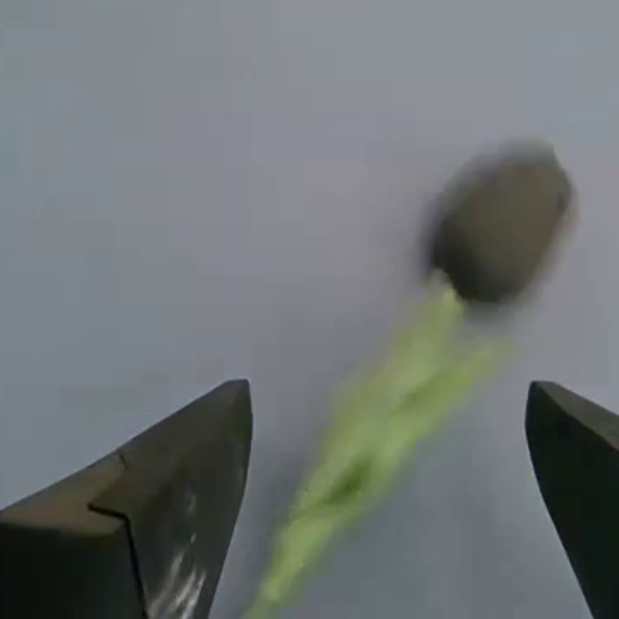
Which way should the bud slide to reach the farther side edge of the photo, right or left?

left

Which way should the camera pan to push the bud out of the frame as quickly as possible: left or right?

left

